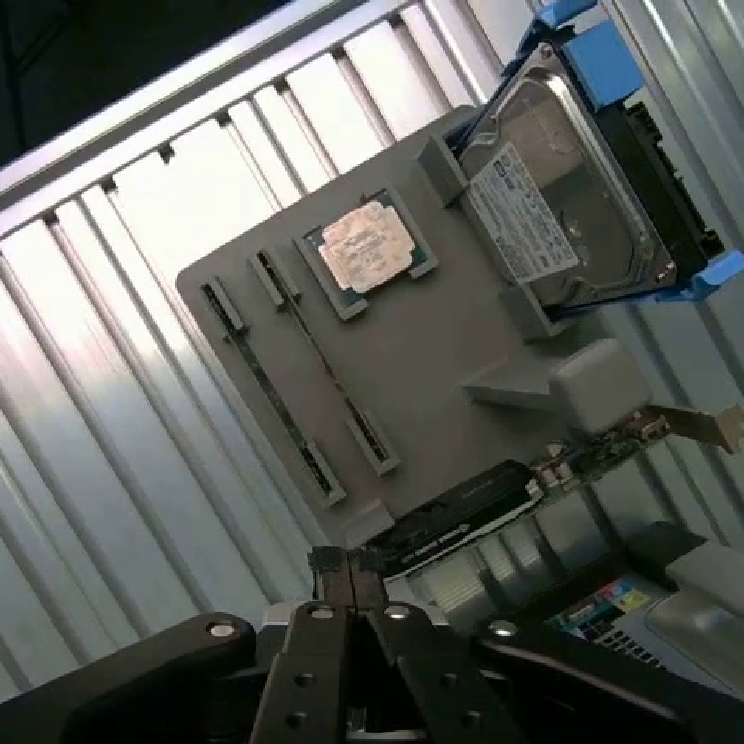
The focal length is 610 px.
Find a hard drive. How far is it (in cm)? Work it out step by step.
Pixel: (585, 210)
Edges: (507, 79), (635, 294)
Span in pixels = √((635 − 507)² + (294 − 79)²) = 250 px
Real span ≈ 10.2 cm
Distance = focal length × real span ÷ span in pixels = 610 × 10.2 ÷ 250 = 24.9 cm
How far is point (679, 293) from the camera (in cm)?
22.5
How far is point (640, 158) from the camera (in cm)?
21.6
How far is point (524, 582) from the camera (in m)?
0.374
